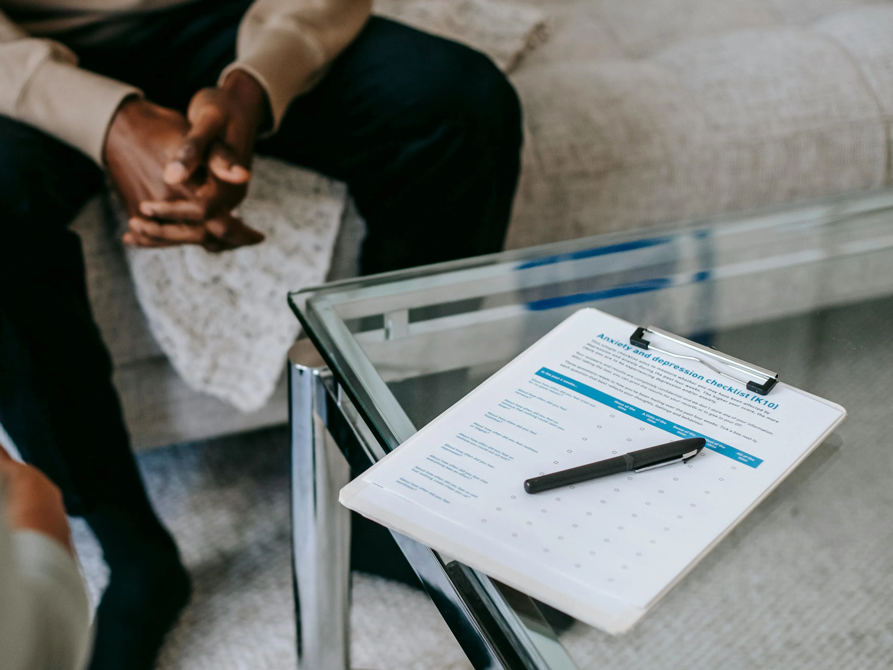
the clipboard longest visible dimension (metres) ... 0.34
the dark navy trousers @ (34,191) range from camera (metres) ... 1.29
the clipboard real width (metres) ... 0.21
